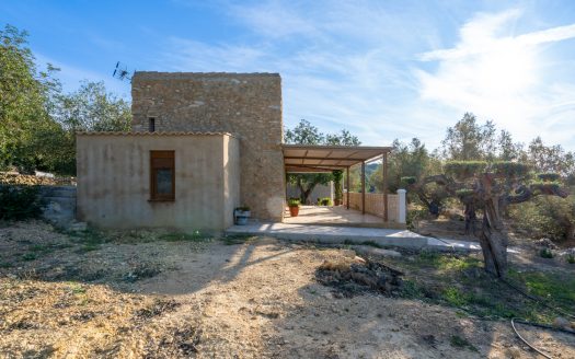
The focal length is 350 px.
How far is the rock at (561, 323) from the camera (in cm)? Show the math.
Edges: (553, 319), (574, 324)
Actual size: about 29.3 cm
Size in pixels = sqrt((574 - 553)^2 + (324 - 319)^2) = 22 px
Distance = focal length * actual size / size in pixels = 350 * 29.3 / 22 = 466.1 cm
